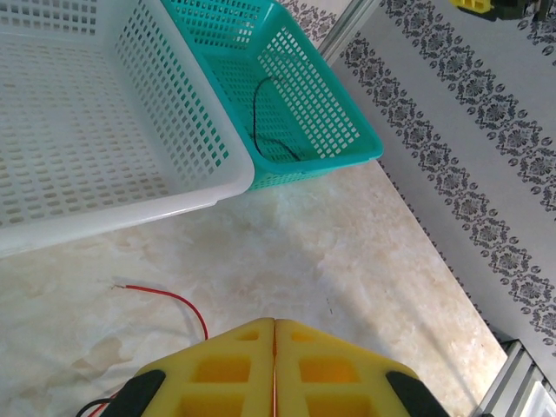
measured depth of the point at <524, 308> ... 62.0 cm
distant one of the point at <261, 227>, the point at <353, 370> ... The point at <261, 227>
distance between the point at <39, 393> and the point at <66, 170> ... 20.5 cm
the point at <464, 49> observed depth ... 61.9 cm
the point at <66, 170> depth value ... 34.8 cm
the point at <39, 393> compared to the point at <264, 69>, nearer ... The point at <39, 393>
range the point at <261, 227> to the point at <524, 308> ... 53.0 cm
